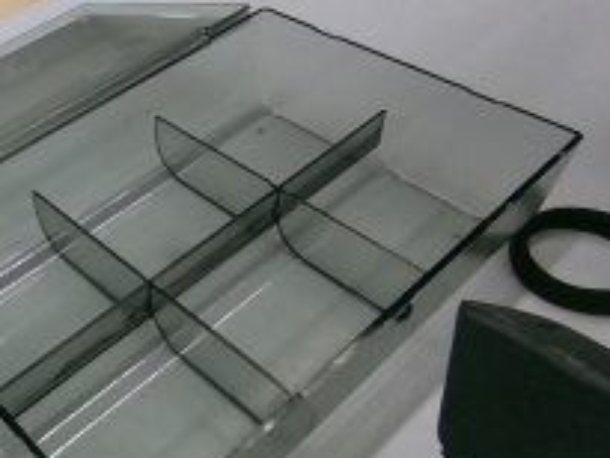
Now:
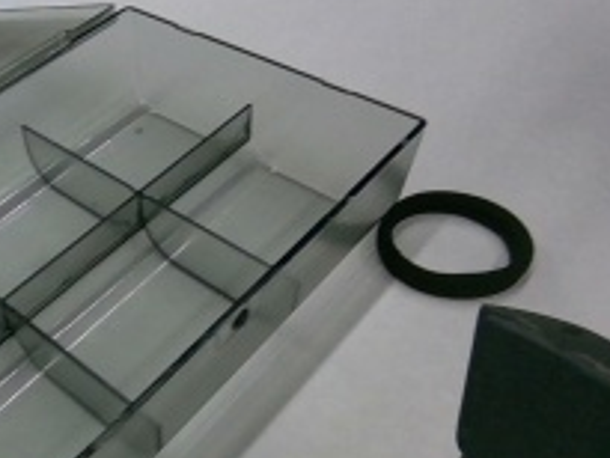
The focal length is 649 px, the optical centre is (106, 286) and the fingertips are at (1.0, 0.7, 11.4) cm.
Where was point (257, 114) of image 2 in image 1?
[390, 120]
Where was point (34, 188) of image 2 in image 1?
[159, 179]
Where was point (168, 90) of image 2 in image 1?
[294, 92]
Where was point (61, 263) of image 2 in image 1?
[202, 250]
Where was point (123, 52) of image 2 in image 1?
[253, 52]
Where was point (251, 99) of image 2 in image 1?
[386, 105]
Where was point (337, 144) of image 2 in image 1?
[475, 154]
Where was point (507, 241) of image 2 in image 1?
out of view
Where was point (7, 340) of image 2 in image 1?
[145, 322]
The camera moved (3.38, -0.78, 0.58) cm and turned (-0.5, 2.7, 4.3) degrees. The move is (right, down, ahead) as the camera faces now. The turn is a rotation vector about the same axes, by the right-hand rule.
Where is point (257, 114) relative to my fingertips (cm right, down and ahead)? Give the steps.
In image 1: (390, 120)
Lens distortion: small
Corrected for the turn = (390, 120) rotated by (0.5, -2.7, -4.3) degrees = (342, 98)
Shift in x = 342 - 257 = 85 px
Pixels from centre = 342 - 106 = 236 px
Depth = (focal length · move right - pixels from centre · move ahead) / shift = (649 · 3.38 - 236 · 0.58) / 85 = (2193.62 - 136.88) / 85 = 2056.74 / 85 = 24.2 cm
Right of the camera = (x - centre x) · depth / focal length = (257 - 106) · 24.2 / 649 = 5.6 cm
Down from the camera = (y - centre y) · depth / focal length = (114 - 286) · 24.2 / 649 = -6.4 cm
From the fingertips = (right, down, depth) - fingertips = (5.6, -6.4, 24.2) - (1.0, 0.7, 11.4) = (4.6, -7.1, 12.8) cm
Between the fingers? no
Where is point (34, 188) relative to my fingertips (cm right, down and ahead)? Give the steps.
In image 1: (159, 179)
Lens distortion: small
Corrected for the turn = (159, 179) rotated by (0.5, -2.7, -4.3) degrees = (120, 171)
Shift in x = 120 - 34 = 86 px
Pixels from centre = 120 - 106 = 14 px
Depth = (focal length · move right - pixels from centre · move ahead) / shift = (649 · 3.38 - 14 · 0.58) / 86 = (2193.62 - 8.12) / 86 = 2185.5 / 86 = 25.4 cm
Right of the camera = (x - centre x) · depth / focal length = (34 - 106) · 25.4 / 649 = -2.8 cm
Down from the camera = (y - centre y) · depth / focal length = (188 - 286) · 25.4 / 649 = -3.8 cm
From the fingertips = (right, down, depth) - fingertips = (-2.8, -3.8, 25.4) - (1.0, 0.7, 11.4) = (-3.8, -4.5, 14.0) cm
Between the fingers? no
